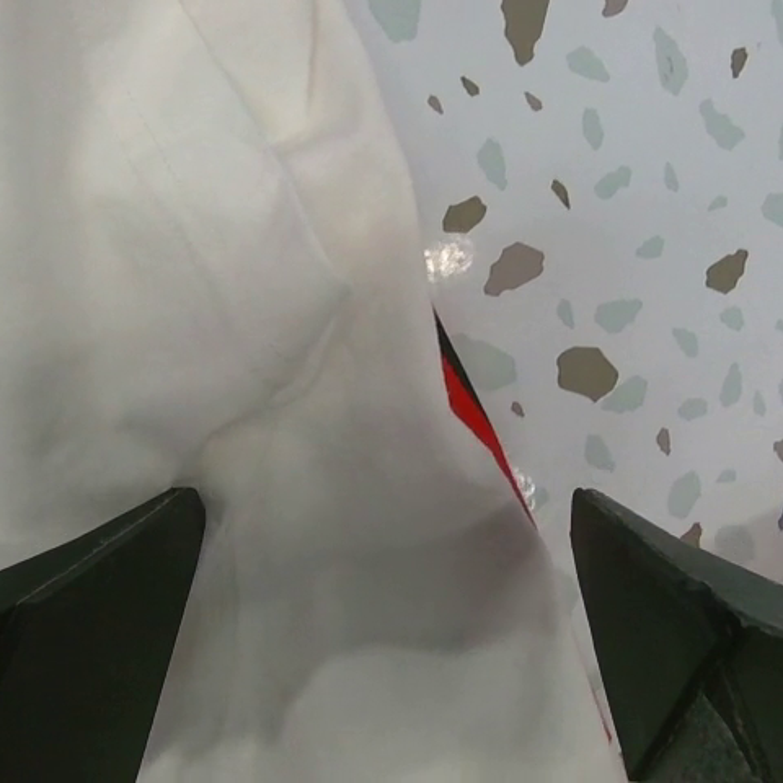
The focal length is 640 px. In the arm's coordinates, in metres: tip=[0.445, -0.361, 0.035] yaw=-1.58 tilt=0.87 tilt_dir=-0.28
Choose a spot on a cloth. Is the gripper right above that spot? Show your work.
Cloth: pixel (155, 286)
Where the gripper would land: (370, 493)
Error right in the image: about -0.050 m
Error up in the image: about 0.050 m
Image right, in the arm's axes = (cos(yaw), sin(yaw)) = (cos(-1.58), sin(-1.58)) = (-0.009, -1.000)
Image up, in the arm's axes = (-sin(yaw), cos(yaw)) = (1.000, -0.009)
Move = error right * image right + error up * image up = -0.050 * (-0.009, -1.000) + 0.050 * (1.000, -0.009) = (0.050, 0.050) m
Goal = tip + move = (0.445, -0.361) + (0.050, 0.050) = (0.495, -0.311) m
Distance to move = sqrt(0.050^2 + 0.050^2) = 0.071 m
Lined up (within 0.02 m)? 0.071 >= 0.02, so no
